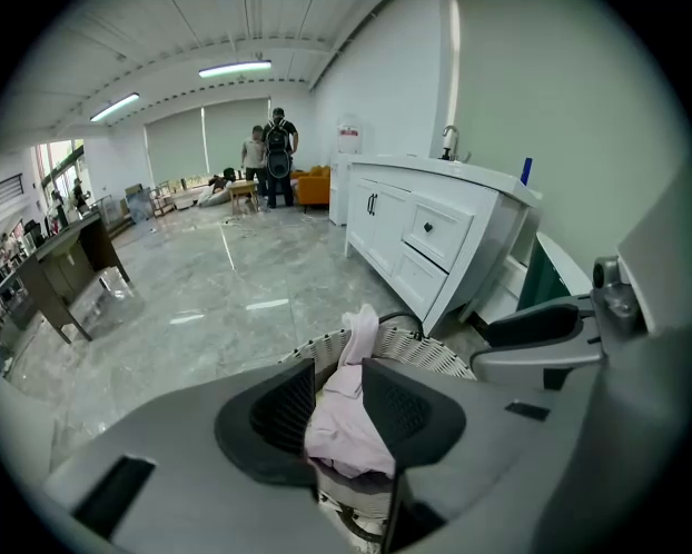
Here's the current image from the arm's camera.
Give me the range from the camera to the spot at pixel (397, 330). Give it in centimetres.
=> 37.5 cm
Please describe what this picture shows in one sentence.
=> A wide-angle view from a gripper shows a pale pink cloth between its jaws above a woven basket, in a bright room with a white cabinet, a shiny tiled floor and people in the background.
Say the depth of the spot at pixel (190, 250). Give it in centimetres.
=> 141.1 cm
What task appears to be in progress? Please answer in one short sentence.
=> The gripper appears to be moving a pale cloth into or out of a woven basket.
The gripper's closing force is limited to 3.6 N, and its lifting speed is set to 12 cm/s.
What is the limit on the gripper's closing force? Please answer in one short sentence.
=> The gripper's closing force is limited to 3.6 N.
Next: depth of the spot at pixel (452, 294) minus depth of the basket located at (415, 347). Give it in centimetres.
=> 17.8 cm
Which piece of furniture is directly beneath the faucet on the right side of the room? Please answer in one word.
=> Cabinet
